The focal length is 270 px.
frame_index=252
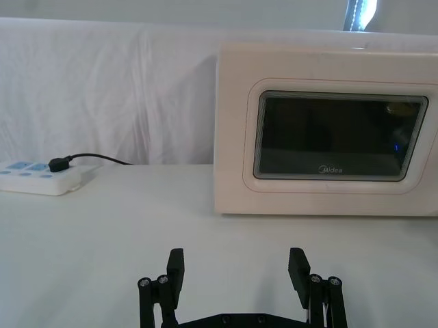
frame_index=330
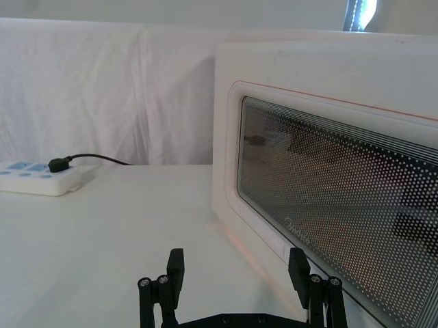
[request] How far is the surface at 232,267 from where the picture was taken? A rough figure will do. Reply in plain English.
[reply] About 13 inches from the camera.
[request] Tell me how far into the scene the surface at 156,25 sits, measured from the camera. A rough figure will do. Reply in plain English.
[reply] About 23 inches.
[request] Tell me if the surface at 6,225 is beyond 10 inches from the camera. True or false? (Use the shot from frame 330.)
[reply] True
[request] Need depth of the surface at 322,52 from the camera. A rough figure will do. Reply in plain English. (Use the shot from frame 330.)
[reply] Maybe 8 inches.
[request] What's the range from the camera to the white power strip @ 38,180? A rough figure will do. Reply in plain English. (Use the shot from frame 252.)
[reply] The camera is 18 inches from the white power strip @ 38,180.
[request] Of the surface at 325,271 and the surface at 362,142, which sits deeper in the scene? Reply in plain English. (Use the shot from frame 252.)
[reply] The surface at 362,142 is farther.
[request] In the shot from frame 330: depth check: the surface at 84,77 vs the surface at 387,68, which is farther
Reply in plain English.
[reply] That's the surface at 84,77.
